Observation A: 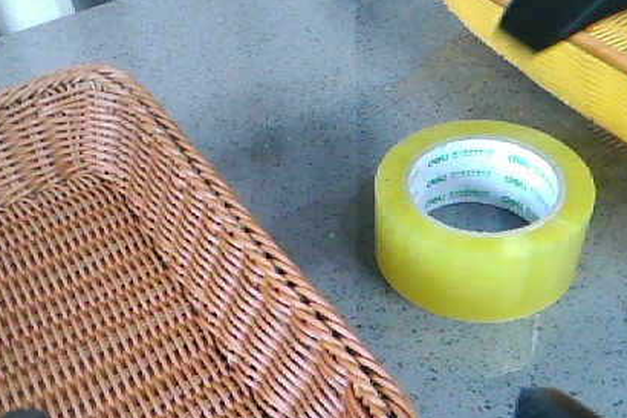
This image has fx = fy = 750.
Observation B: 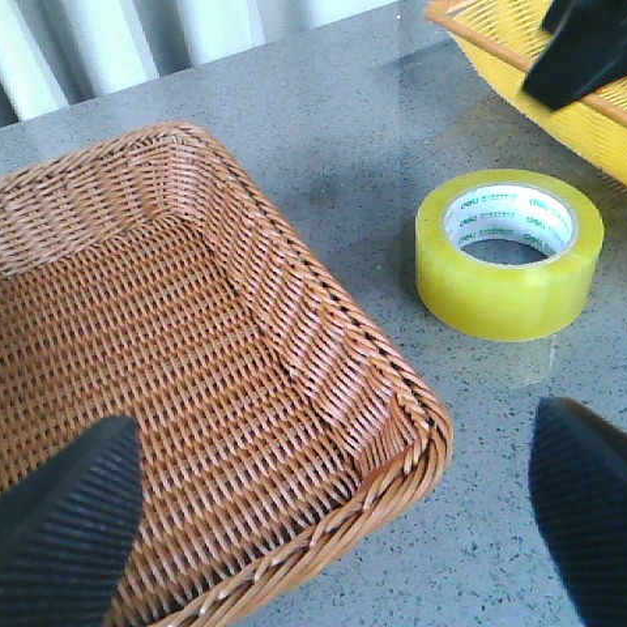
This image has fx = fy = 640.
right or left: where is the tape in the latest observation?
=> right
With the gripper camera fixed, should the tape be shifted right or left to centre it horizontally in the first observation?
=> left
